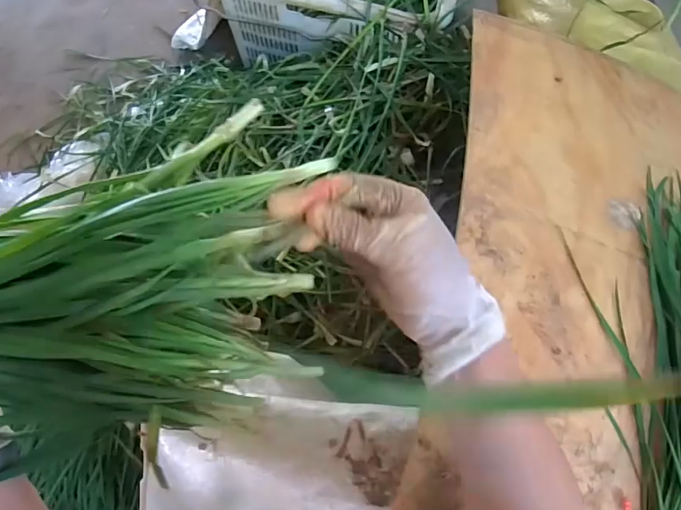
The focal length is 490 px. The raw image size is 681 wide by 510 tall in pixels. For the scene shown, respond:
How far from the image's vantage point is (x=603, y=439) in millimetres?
372

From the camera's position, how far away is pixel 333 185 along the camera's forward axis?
0.268 meters

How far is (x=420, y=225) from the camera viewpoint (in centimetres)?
26.5

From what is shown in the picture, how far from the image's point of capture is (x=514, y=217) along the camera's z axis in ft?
1.487

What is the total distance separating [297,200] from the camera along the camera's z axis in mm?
257

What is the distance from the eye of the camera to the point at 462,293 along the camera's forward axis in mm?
266

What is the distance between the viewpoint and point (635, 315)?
41.0 cm

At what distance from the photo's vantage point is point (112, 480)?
600 mm

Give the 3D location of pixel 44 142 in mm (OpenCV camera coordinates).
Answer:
(-718, -311, 1048)

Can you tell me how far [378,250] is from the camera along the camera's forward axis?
0.853 feet
